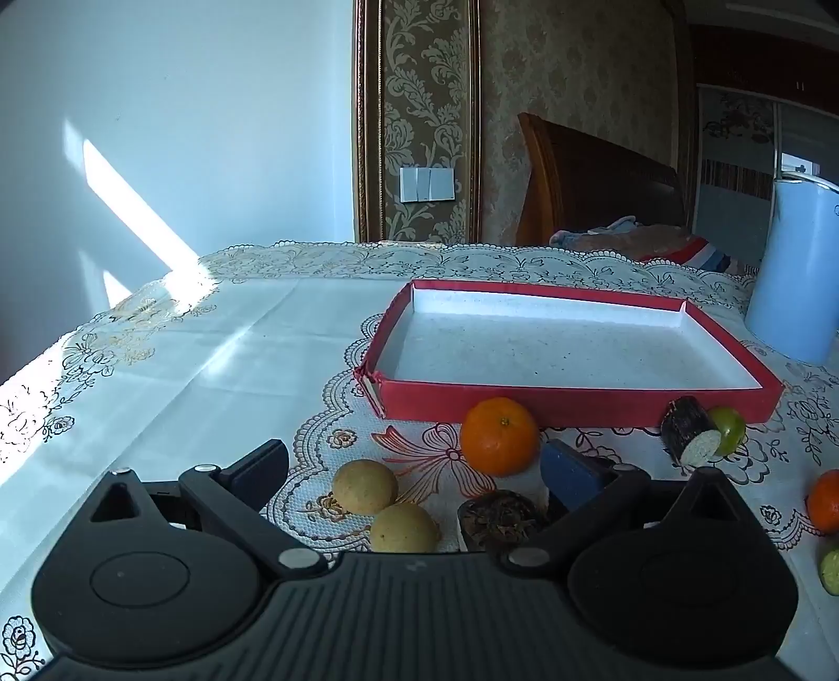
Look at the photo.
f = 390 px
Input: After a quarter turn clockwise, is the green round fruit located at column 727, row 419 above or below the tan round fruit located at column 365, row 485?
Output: below
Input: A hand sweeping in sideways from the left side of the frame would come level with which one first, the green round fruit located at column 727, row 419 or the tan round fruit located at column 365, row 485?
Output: the tan round fruit
